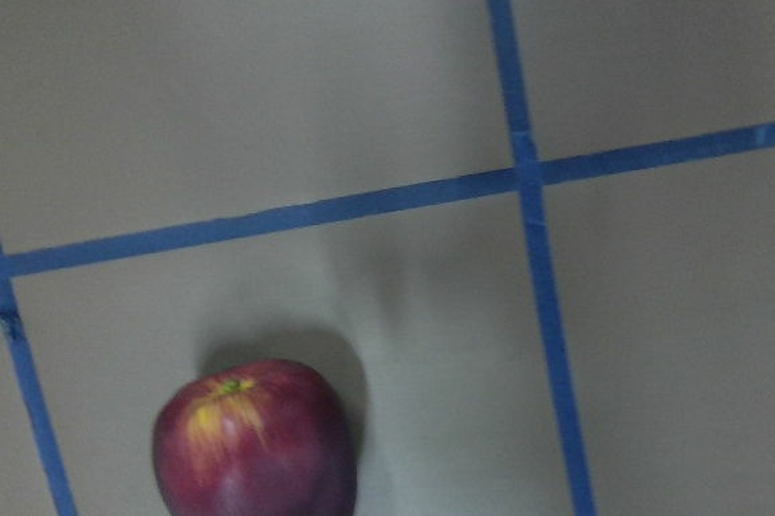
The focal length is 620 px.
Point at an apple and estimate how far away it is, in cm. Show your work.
Position in the image: (251, 442)
Endpoints: (162, 498), (353, 450)
Size in pixels = √((353 − 162)² + (498 − 450)²) = 197 px
Actual size ≈ 7.3 cm
Distance from the camera = focal length × actual size / size in pixels = 620 × 7.3 / 197 = 23.0 cm
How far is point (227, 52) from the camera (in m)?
0.255
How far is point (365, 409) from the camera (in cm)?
27.7
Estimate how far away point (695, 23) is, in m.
0.247
